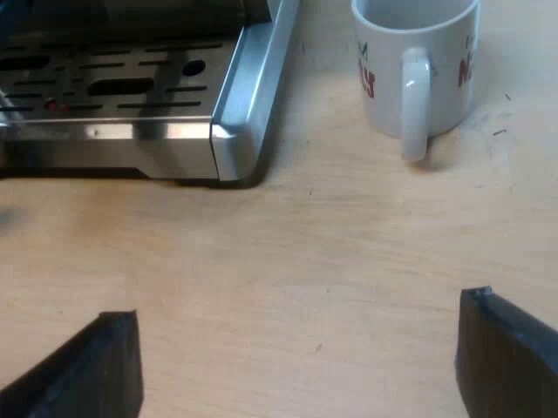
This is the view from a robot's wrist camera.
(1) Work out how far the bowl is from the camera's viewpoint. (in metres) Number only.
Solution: Not in the image
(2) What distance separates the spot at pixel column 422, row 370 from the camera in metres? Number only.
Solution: 0.296
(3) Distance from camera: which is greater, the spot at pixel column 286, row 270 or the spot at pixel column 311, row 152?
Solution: spot at pixel column 311, row 152
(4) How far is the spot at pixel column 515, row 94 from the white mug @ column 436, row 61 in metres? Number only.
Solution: 0.102
